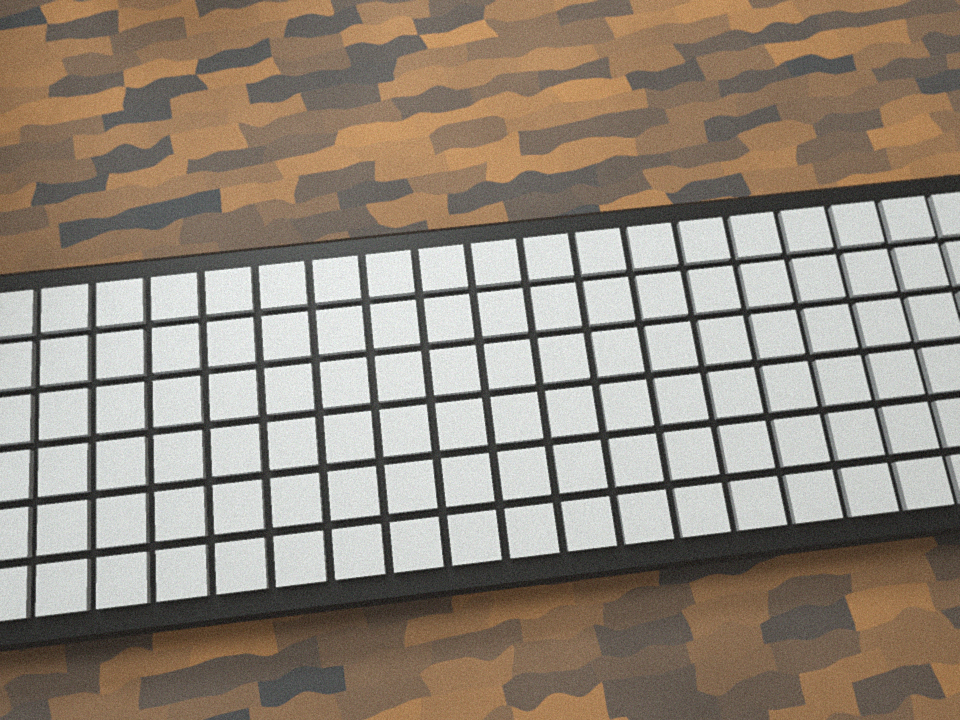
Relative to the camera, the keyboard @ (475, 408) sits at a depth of 11.3 inches.
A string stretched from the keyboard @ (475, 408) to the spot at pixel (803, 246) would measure 5.2 inches.
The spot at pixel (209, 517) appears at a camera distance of 11.0 inches.
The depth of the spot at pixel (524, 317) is 11.7 inches.
